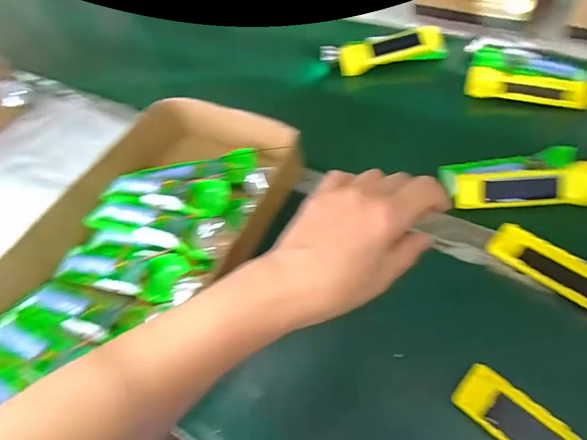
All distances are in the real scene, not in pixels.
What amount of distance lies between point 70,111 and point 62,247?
31.6 centimetres

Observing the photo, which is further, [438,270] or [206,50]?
[206,50]

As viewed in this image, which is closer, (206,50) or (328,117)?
(328,117)

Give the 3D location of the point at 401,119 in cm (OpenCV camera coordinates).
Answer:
(19.9, -18.3, 68.4)

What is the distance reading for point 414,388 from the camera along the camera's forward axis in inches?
17.11

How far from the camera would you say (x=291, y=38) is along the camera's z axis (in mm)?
965

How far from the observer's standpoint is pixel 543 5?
25.64 inches

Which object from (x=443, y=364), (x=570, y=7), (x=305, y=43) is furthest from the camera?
(x=305, y=43)

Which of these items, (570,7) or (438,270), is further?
(570,7)

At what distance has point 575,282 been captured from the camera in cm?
37.7

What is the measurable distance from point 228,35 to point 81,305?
0.789 m

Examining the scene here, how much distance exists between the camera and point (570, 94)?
1.741 ft

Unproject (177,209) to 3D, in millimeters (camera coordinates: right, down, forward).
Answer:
(-129, -11, 440)

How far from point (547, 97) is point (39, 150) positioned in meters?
0.816

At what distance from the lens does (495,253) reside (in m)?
0.400

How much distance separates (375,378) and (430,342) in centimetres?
8.1

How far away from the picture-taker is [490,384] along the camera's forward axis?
0.328 metres

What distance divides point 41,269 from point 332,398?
37.3cm

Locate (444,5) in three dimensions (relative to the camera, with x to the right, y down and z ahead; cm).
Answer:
(27.6, -39.2, 67.7)

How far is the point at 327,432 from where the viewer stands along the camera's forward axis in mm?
458

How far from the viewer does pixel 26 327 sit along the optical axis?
41.9 centimetres

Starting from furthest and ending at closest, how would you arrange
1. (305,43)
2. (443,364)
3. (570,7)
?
1. (305,43)
2. (570,7)
3. (443,364)

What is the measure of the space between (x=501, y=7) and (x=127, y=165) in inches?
25.65
